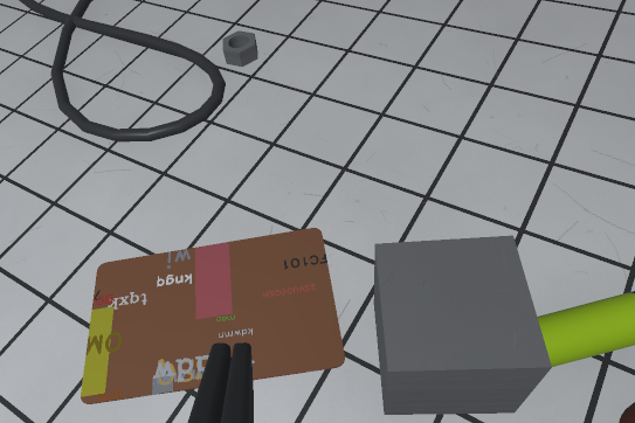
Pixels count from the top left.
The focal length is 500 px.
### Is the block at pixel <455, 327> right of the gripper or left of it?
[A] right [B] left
A

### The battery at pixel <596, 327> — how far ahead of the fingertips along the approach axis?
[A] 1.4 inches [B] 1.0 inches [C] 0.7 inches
A

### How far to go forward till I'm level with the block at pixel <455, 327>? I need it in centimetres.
2.1 centimetres

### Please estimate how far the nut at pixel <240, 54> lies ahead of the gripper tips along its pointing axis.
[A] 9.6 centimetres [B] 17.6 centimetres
B

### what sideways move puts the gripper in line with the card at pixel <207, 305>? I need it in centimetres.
Left: 1.5 centimetres

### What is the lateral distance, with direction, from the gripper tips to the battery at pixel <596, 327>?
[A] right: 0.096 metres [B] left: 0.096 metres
A

